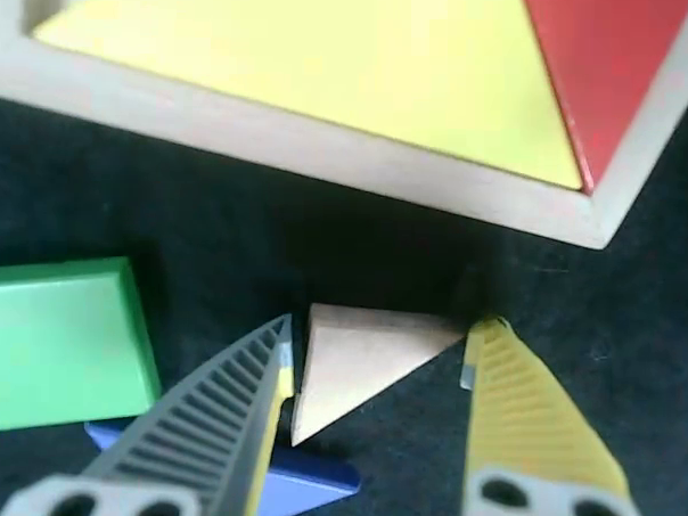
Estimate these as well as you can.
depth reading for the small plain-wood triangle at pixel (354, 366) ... 13 cm
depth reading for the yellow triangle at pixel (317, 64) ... 9 cm
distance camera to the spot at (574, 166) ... 11 cm
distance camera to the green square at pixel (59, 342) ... 11 cm
